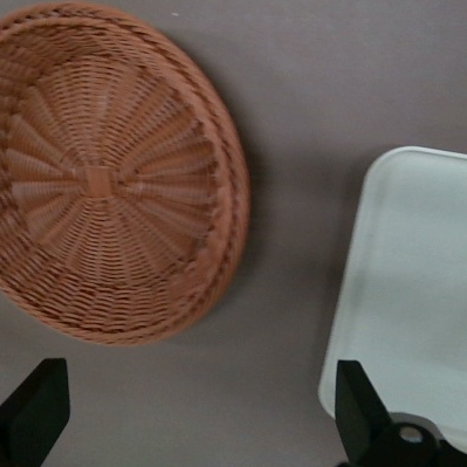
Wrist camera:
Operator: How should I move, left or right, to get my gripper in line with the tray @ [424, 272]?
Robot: right
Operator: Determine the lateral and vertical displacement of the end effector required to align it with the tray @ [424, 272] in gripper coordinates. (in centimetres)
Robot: right by 16.8; down by 2.8
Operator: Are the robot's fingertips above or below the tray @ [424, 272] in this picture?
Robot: below
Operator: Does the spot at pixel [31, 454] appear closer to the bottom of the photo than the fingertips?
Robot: yes
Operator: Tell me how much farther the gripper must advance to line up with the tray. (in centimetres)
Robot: 21.4
